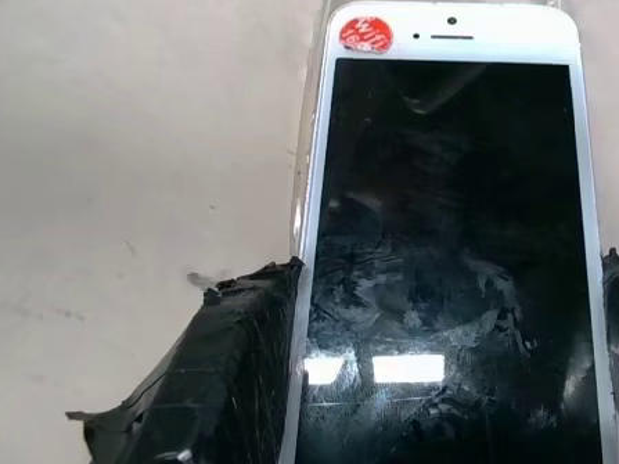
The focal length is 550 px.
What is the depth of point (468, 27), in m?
0.115
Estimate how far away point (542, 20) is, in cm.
11.6
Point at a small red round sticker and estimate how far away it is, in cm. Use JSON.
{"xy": [367, 33], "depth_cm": 11.3}
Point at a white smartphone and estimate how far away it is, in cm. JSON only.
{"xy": [450, 446], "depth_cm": 8.6}
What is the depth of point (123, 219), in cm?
10.8
